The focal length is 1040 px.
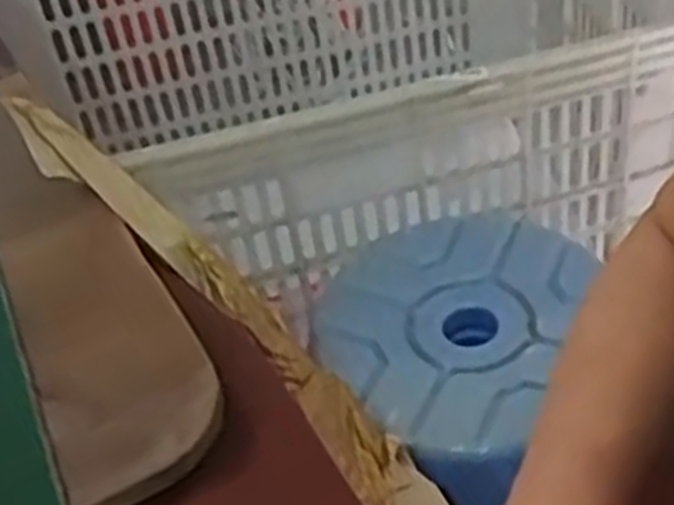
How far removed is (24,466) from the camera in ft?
1.634

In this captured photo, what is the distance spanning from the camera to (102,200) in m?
0.583

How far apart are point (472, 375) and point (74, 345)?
14.29 inches

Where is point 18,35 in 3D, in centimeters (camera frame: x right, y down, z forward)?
(-36.9, -25.3, 122.4)

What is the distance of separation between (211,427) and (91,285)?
0.120 meters

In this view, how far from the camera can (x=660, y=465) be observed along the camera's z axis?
1.044 feet

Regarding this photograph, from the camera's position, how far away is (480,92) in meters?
0.863

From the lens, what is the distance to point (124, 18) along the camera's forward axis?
1241mm

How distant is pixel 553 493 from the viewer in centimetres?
28.9

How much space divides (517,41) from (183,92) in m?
0.450

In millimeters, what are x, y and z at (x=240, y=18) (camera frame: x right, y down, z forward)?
(-122, -297, 1313)

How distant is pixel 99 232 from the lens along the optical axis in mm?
576

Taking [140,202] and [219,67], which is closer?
[140,202]

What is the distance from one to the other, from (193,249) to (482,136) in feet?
1.307

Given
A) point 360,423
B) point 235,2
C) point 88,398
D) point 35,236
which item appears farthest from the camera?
point 235,2

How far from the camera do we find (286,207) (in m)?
0.898

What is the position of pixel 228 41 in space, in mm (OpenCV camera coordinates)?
(-138, -269, 1320)

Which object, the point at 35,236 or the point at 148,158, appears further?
the point at 148,158

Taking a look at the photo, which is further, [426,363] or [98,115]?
[98,115]

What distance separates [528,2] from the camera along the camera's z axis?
1.358 meters

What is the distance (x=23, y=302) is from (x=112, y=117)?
2.845 feet

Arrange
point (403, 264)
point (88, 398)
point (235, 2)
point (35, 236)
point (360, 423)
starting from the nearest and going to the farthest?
point (88, 398) → point (35, 236) → point (360, 423) → point (403, 264) → point (235, 2)

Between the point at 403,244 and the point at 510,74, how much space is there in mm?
177
